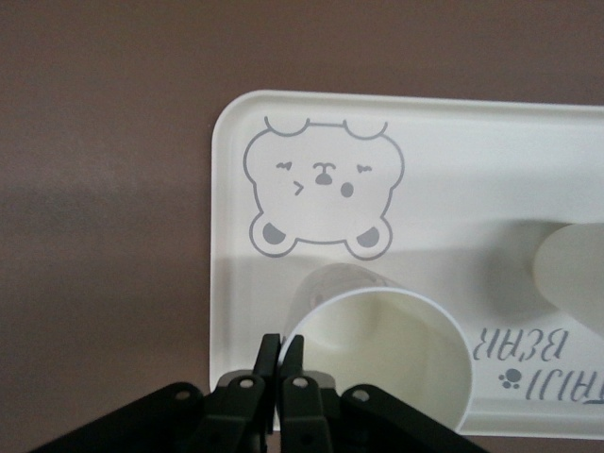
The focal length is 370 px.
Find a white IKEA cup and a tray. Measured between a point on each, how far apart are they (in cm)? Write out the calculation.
White IKEA cup: at (374, 332), depth ≈ 22.4 cm
Tray: at (464, 184), depth ≈ 23.8 cm
Offset across the image ≈ 11.2 cm
Depth offset = 23.8 − 22.4 = 1.4 cm
Straight-line distance = √(offset across the image² + depth offset²) = √(11.2² + 1.4²) = 11.3 cm
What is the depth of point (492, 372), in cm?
25.4
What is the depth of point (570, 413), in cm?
25.9
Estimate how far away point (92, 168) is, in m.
0.238
